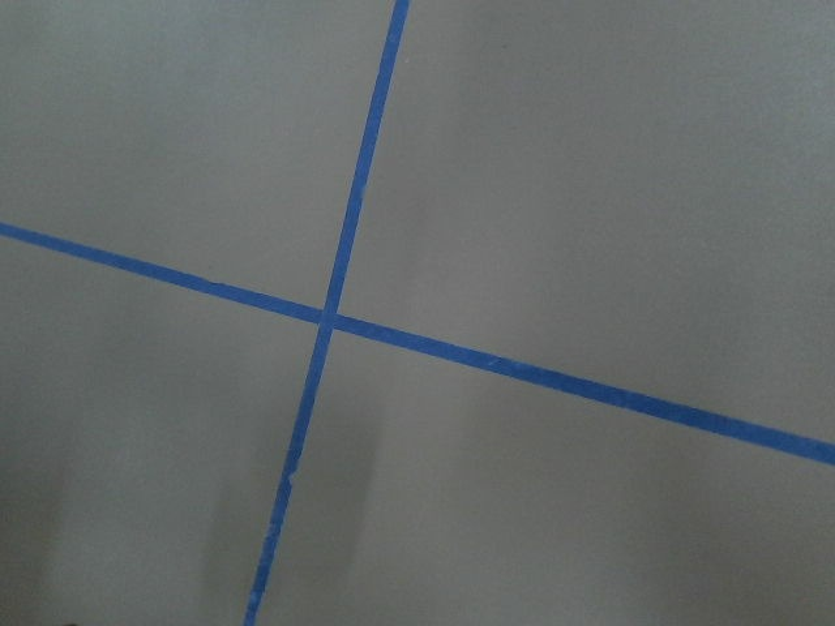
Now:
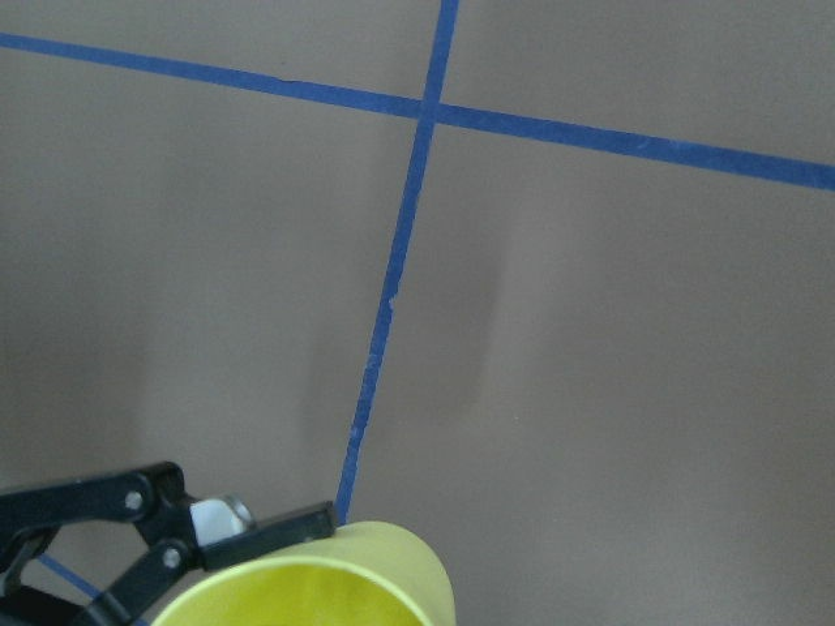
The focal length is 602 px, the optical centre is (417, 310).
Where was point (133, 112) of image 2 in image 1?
[75, 293]
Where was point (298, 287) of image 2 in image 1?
[209, 459]
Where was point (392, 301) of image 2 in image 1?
[291, 477]
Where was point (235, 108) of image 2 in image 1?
[166, 299]
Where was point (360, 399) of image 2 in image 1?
[259, 565]
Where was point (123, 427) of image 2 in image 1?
[32, 583]
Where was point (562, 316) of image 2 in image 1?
[432, 498]
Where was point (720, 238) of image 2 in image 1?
[551, 441]
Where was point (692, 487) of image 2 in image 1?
out of view
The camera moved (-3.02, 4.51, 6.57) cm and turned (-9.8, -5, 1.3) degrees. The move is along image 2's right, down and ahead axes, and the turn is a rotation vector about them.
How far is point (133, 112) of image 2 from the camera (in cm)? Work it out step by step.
Same point in image 1: (75, 293)
Lens distortion: small
Without the rotation = (75, 293) rotated by (9.8, 5, -1.3) degrees = (135, 199)
Parallax in y = 199 - 112 = 87 px
Pixels from centre = 199 - 310 = -111 px
Depth = (focal length · move down - pixels from centre · move ahead) / parallax = (602 · 4.51 - (-111) · 6.57) / 87 = (2715.02 - (-729.27)) / 87 = 3444.29 / 87 = 39.6 cm
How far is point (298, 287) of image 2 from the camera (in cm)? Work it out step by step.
Same point in image 1: (209, 459)
Lens distortion: small
Without the rotation = (209, 459) rotated by (9.8, 5, -1.3) degrees = (273, 355)
Parallax in y = 355 - 287 = 68 px
Pixels from centre = 355 - 310 = 45 px
Depth = (focal length · move down - pixels from centre · move ahead) / parallax = (602 · 4.51 - 45 · 6.57) / 68 = (2715.02 - 295.65) / 68 = 2419.37 / 68 = 35.6 cm
